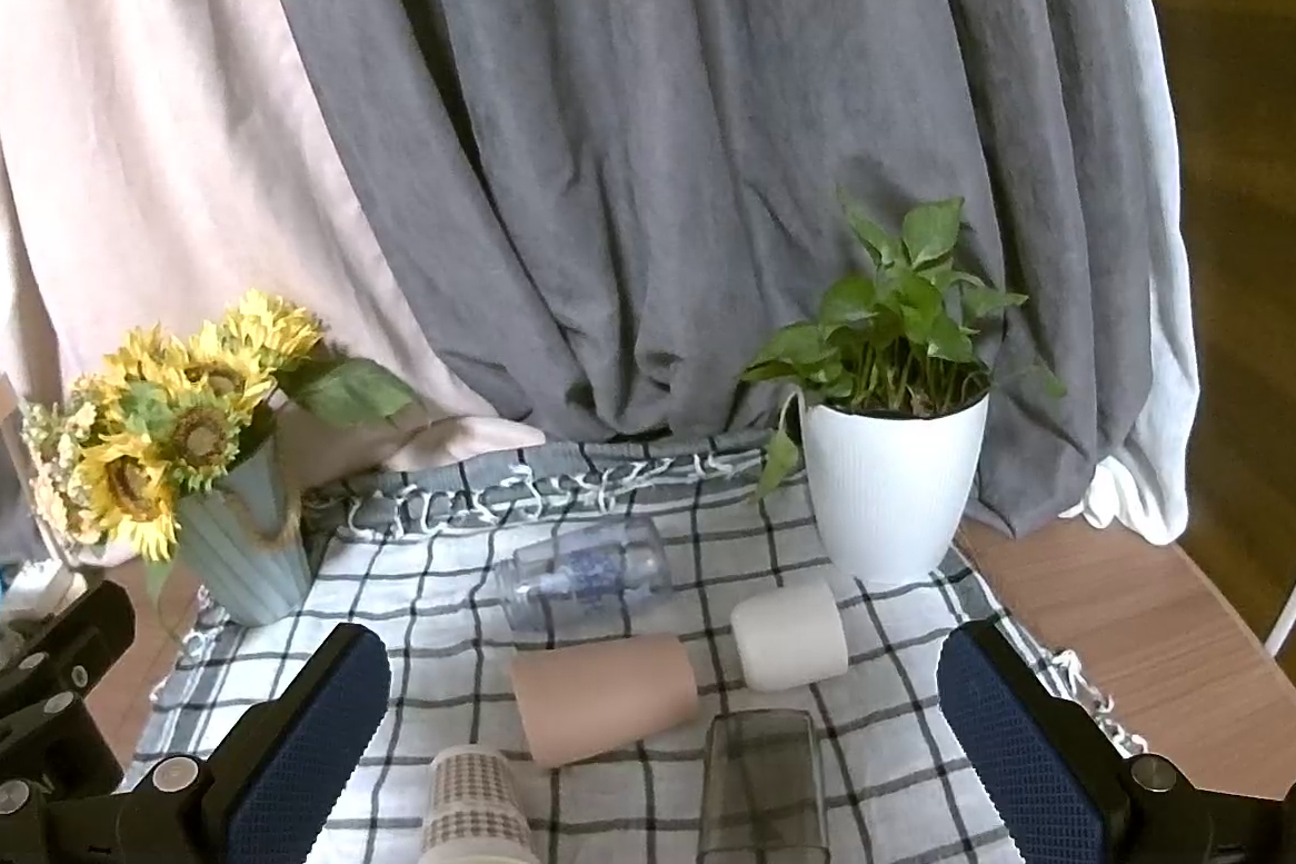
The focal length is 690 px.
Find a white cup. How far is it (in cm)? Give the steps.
Pixel: (787, 635)
Edges: (737, 650), (841, 624)
Span in pixels = √((841 - 737)² + (650 - 624)²) = 107 px
Actual span ≈ 6.7 cm
Distance = focal length · actual span / span in pixels = 690 · 6.7 / 107 = 43.2 cm
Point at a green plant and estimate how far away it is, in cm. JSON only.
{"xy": [890, 482], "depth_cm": 44.4}
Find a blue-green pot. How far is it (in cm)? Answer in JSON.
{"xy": [246, 549], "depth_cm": 49.3}
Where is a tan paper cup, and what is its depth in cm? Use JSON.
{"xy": [606, 695], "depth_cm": 37.8}
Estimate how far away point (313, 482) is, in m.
0.640
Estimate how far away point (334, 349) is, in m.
0.571
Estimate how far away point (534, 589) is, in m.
0.539
